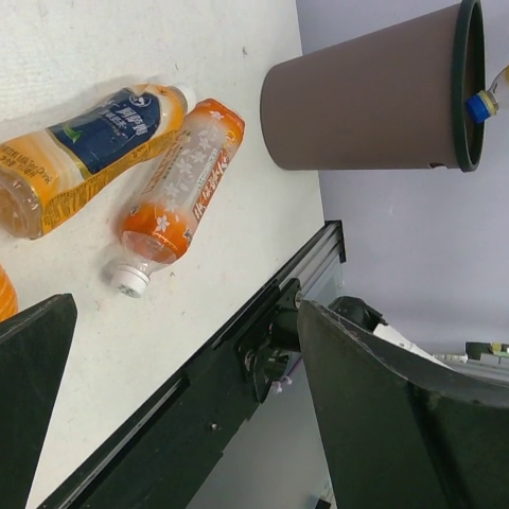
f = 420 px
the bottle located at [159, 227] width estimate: 0.059 m
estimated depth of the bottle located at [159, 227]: 0.360 m
